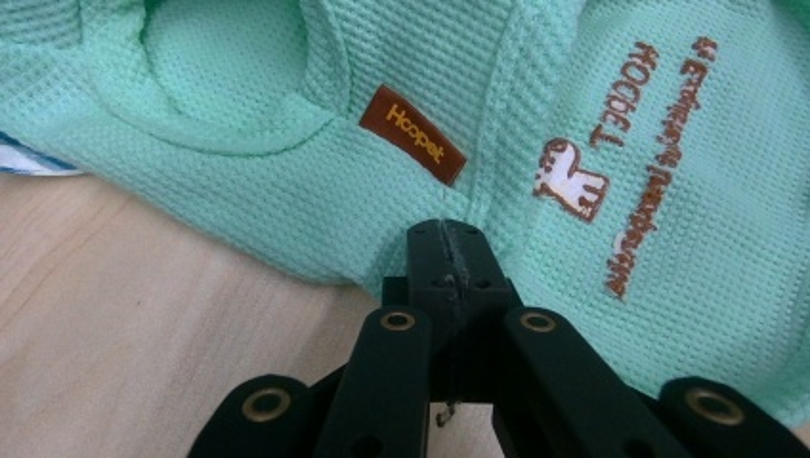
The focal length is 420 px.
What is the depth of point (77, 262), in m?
0.11
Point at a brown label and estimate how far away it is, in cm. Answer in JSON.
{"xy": [392, 119], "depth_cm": 9.8}
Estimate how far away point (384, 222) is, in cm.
9.4
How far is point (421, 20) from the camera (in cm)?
9.5
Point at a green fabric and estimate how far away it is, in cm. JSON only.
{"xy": [197, 98], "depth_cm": 10.0}
